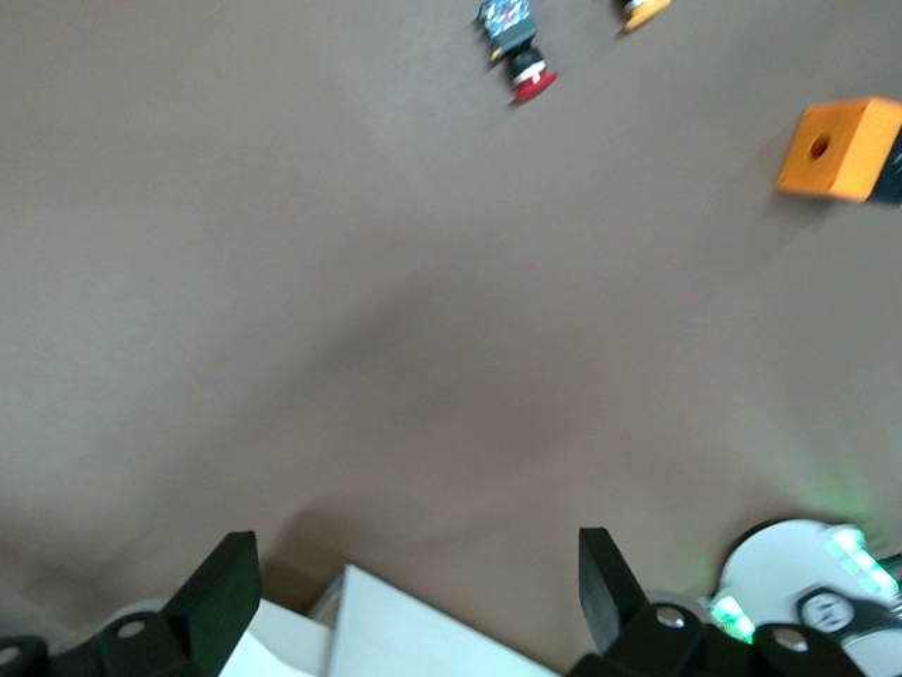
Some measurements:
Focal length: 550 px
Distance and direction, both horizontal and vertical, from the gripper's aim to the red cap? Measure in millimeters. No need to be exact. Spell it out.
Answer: Seventy-seven millimetres to the right / two hundred thirty-four millimetres up
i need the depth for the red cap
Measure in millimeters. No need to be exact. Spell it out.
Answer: Four hundred forty-nine millimetres
